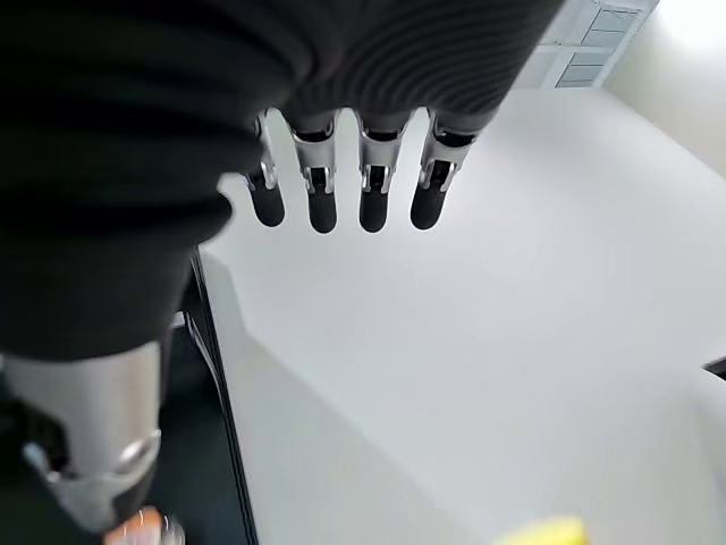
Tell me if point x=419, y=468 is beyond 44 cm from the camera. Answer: yes
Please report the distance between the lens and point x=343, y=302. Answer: Point x=343, y=302 sits about 68.5 cm away.
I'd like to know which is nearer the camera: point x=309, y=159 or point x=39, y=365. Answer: That's point x=39, y=365.
